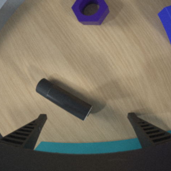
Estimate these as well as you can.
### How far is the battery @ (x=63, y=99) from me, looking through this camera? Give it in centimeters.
About 12.7 centimeters

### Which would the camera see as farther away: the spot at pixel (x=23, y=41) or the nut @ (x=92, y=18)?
The spot at pixel (x=23, y=41)

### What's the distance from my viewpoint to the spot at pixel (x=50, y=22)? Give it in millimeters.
About 125 millimeters

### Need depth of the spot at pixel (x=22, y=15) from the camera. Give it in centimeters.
About 13.2 centimeters

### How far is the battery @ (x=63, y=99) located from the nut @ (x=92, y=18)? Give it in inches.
About 3.5 inches

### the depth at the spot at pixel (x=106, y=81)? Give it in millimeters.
About 127 millimeters

